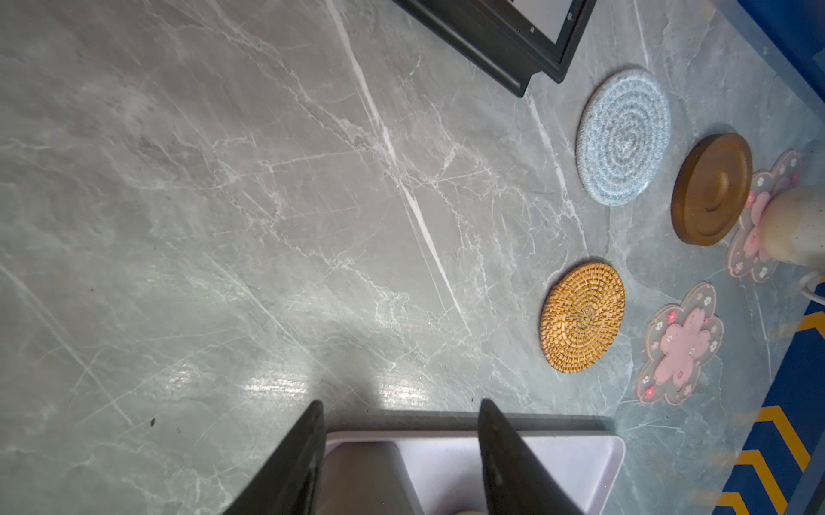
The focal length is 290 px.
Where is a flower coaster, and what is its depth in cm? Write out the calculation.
Position in the image: (683, 342)
Endpoints: (670, 403), (693, 288)
Size in the image = sqrt((693 - 670)^2 + (403 - 288)^2) = 117 px
Real size: about 14.7 cm
Distance = focal length * real size / size in the image = 290 * 14.7 / 117 = 36.4 cm
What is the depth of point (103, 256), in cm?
15.6
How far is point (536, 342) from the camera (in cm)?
27.5
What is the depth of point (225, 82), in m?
0.157
